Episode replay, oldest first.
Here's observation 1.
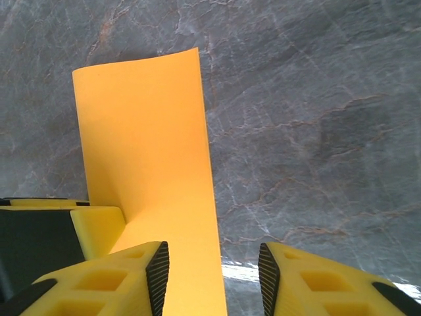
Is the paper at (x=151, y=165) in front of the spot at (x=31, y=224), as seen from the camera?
No.
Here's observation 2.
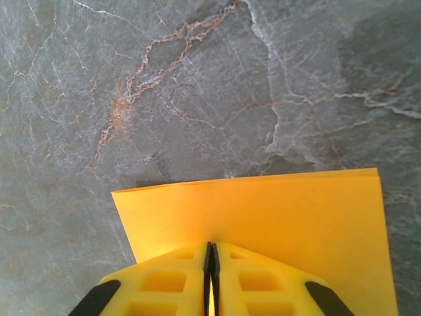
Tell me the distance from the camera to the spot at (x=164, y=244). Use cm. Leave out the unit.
10.3
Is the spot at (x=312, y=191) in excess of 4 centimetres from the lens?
Yes.
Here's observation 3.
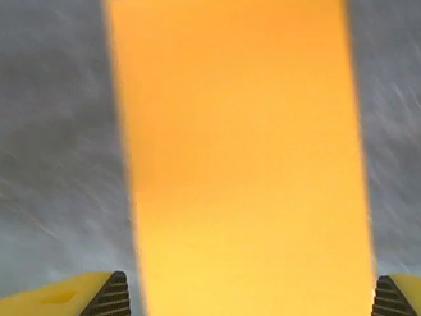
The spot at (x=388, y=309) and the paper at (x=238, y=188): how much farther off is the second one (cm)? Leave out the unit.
10.0
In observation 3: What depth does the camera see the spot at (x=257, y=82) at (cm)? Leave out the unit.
17.1
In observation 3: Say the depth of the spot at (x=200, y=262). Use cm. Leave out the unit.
20.0
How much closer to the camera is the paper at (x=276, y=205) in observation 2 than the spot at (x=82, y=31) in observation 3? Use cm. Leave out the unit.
13.5
